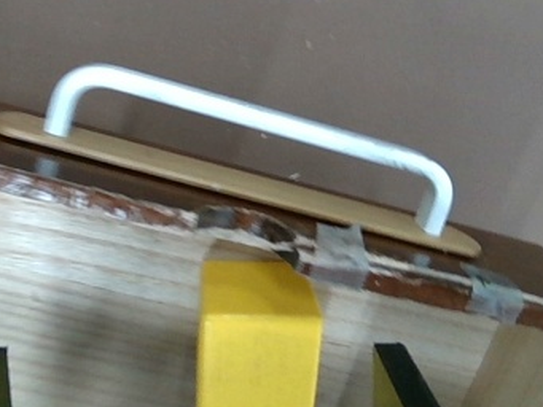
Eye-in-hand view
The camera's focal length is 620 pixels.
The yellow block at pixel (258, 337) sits 8cm from the gripper's fingertips.
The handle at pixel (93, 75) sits 11cm from the gripper's fingertips.
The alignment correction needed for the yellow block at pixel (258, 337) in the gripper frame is 2cm to the right and 3cm down.
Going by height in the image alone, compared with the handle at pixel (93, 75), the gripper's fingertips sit lower.
